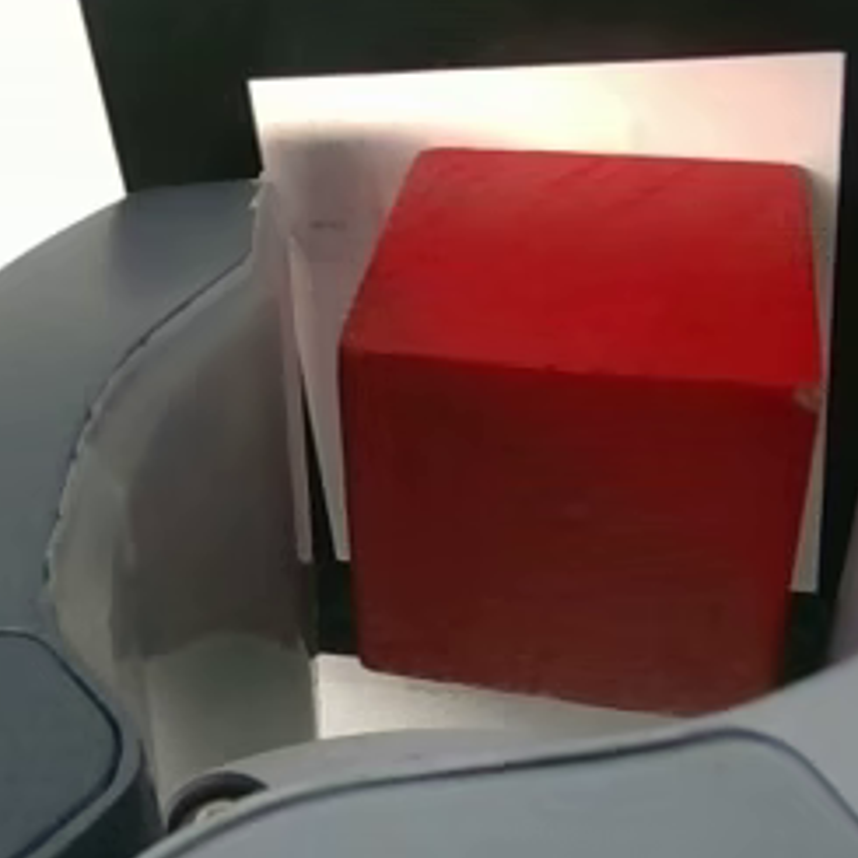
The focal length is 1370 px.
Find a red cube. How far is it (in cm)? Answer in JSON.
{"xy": [579, 421], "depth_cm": 11.5}
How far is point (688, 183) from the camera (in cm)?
13.8
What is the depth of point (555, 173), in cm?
14.3
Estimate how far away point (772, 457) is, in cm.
11.2
